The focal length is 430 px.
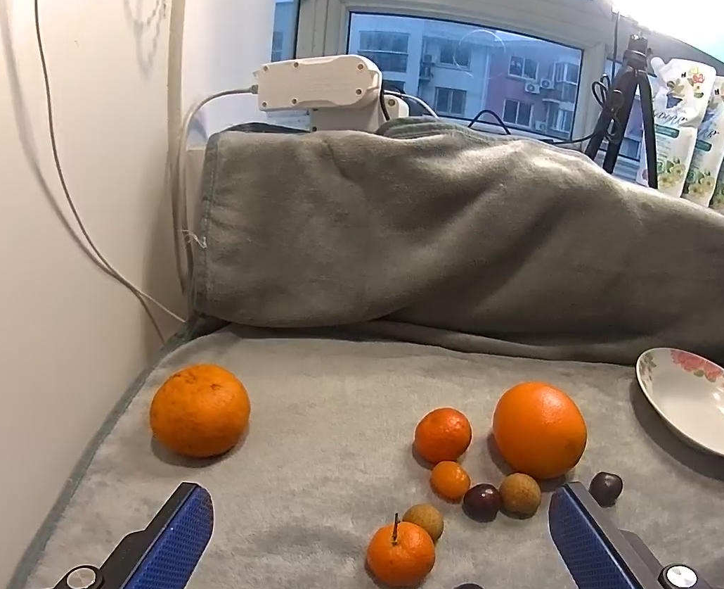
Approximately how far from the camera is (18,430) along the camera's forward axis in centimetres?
20.0

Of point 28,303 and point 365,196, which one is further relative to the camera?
point 365,196

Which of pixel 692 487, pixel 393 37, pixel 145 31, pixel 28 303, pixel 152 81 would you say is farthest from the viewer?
pixel 393 37

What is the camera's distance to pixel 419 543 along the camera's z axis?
19.8 centimetres

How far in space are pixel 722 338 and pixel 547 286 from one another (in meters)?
0.268

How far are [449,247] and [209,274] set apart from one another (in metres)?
0.217

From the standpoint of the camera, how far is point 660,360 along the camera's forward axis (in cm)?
38.7

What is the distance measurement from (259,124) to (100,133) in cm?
18.8

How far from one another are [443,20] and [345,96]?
2.757ft

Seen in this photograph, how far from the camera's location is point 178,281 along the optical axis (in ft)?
1.458

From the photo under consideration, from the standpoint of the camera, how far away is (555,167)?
0.373 meters

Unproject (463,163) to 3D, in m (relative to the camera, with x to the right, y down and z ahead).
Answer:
(0.089, -0.119, 0.369)

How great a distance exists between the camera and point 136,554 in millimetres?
69

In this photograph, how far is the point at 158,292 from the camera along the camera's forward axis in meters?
0.405

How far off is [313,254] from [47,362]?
24.9 centimetres

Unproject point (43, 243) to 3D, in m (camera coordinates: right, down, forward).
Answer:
(-0.211, -0.043, 0.230)

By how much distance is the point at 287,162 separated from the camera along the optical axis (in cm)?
38.6

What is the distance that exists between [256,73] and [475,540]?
453mm

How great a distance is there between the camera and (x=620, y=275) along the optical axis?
0.379 m

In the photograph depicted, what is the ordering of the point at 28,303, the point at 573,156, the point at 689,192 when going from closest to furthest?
1. the point at 28,303
2. the point at 573,156
3. the point at 689,192

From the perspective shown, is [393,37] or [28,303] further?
[393,37]

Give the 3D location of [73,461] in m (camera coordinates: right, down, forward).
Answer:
(-0.222, 0.116, 0.256)

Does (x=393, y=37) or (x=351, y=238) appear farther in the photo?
(x=393, y=37)
